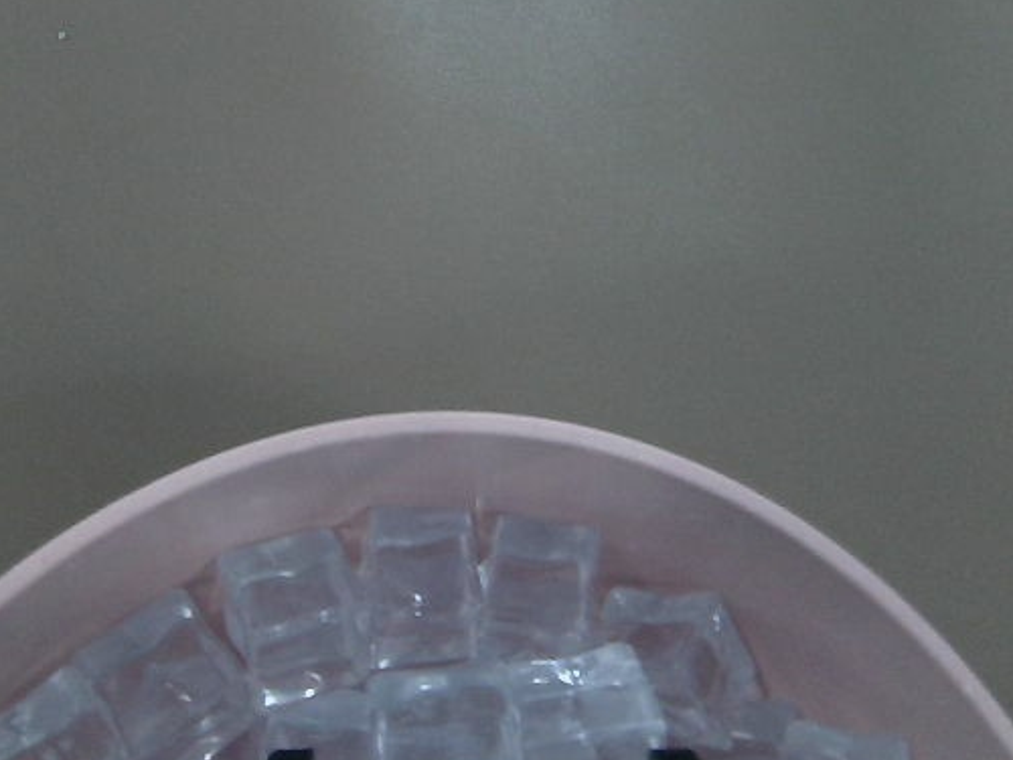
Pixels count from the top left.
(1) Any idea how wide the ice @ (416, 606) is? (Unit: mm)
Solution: 20 mm
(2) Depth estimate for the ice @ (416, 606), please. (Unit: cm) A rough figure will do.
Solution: 17 cm
